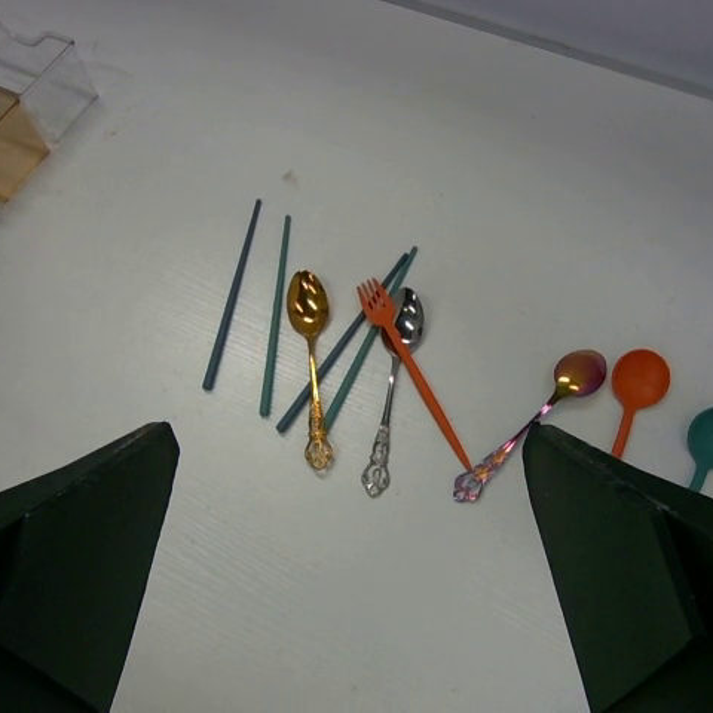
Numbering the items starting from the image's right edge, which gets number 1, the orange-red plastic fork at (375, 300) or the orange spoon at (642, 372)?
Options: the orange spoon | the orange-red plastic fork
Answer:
the orange spoon
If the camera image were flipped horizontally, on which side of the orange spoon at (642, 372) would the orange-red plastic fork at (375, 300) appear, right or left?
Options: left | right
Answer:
right
